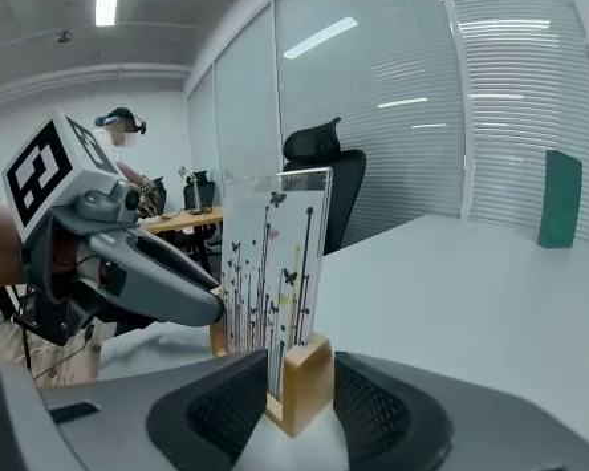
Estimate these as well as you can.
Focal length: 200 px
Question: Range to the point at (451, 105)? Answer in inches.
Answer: 22.9

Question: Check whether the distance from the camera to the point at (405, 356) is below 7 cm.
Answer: nope

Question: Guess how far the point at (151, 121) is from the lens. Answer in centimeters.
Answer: 253.9

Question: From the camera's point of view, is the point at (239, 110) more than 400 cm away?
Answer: nope

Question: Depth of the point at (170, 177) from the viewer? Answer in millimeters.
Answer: 2814

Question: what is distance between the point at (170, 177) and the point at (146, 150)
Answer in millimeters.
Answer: 553

